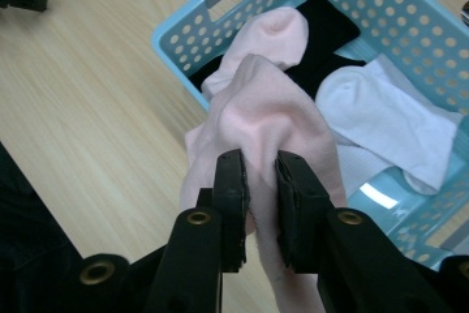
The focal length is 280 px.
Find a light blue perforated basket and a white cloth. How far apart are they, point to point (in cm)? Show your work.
Light blue perforated basket: pixel (457, 69), depth: about 25.8 cm
White cloth: pixel (396, 132), depth: about 27.5 cm
Gap in the image plane: about 7.3 cm
Depth gap = 27.5 - 25.8 = 1.7 cm
Total distance = sqrt(gap in the image plane^2 + depth gap^2) = sqrt(7.3^2 + 1.7^2) = 7.5 cm
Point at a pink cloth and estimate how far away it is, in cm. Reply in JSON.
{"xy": [266, 120], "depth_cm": 11.4}
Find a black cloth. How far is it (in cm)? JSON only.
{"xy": [18, 254], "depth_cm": 31.8}
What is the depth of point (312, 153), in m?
0.120
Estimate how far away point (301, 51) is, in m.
0.298
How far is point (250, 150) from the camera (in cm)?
10.8
